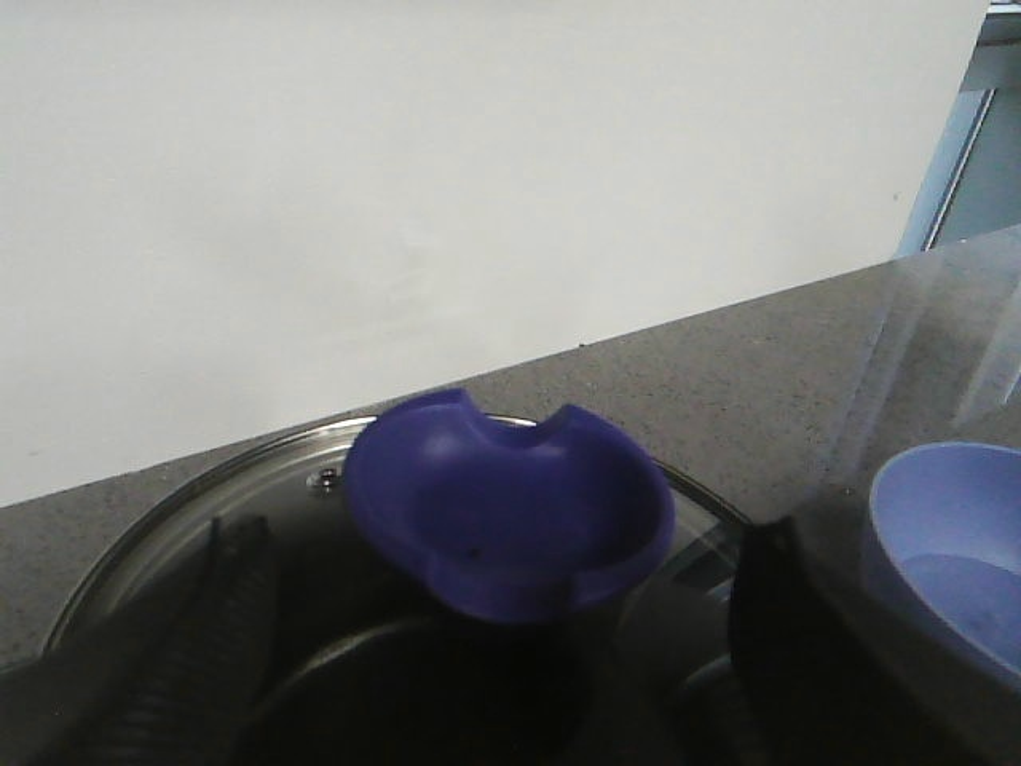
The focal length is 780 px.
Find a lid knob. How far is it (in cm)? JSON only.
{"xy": [511, 511], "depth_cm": 15.2}
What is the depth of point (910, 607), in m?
0.307
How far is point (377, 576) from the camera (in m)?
0.212
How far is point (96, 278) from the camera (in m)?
0.353
